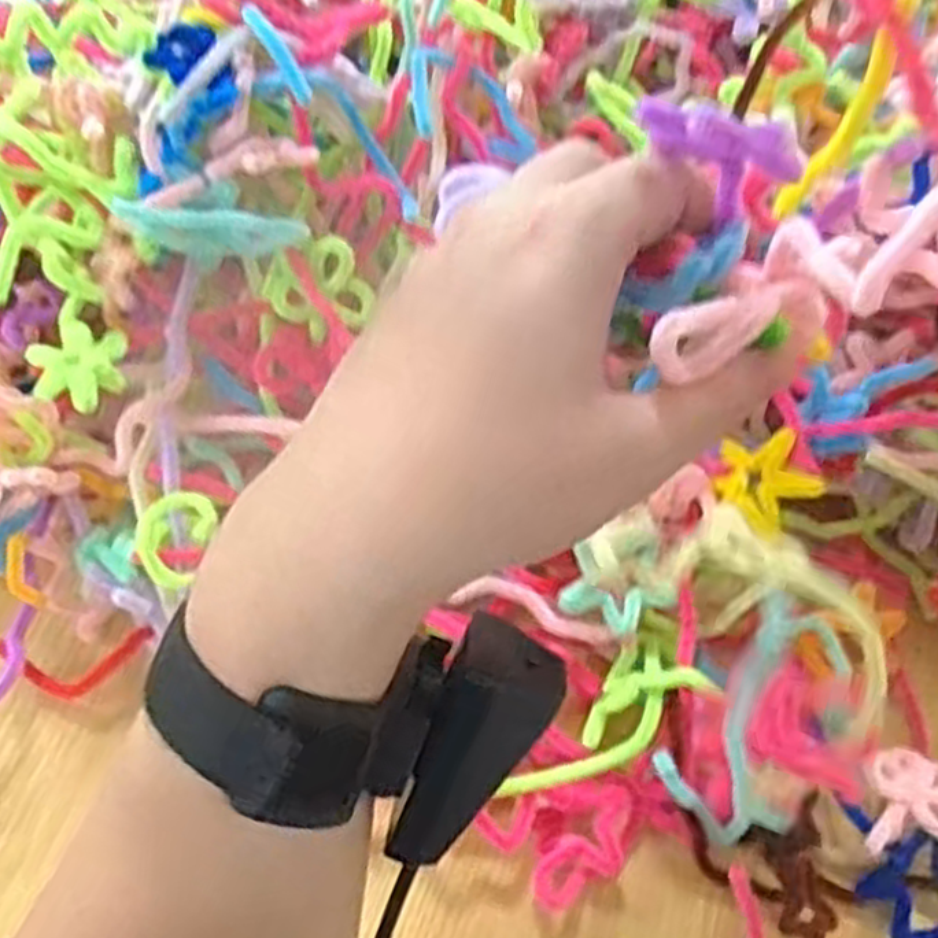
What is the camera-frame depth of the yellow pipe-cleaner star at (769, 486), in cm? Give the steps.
Edge pixels: (720, 454), (781, 524)
Physical span parallel to the image plane ≈ 3.8 cm
Span in pixels = √((781 − 720)² + (524 − 454)²) = 93 px
Focal length ≈ 1040 px
Depth = focal length × physical span / span in pixels = 1040 × 3.8 / 93 = 42.5 cm
